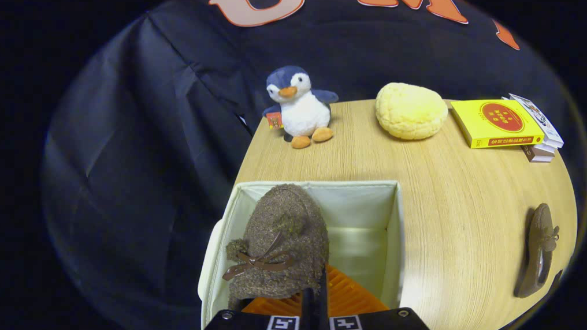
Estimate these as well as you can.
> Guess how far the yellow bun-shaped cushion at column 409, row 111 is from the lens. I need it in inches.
About 12.5 inches from the camera.
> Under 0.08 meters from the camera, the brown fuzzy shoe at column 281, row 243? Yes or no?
no
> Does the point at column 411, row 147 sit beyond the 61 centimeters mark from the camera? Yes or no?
no
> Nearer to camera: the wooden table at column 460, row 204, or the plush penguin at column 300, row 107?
The wooden table is nearer.
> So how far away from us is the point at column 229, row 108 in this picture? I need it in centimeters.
It's about 80.0 centimeters away.
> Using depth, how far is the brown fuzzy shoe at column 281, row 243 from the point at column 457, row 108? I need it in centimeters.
~56.3 centimeters
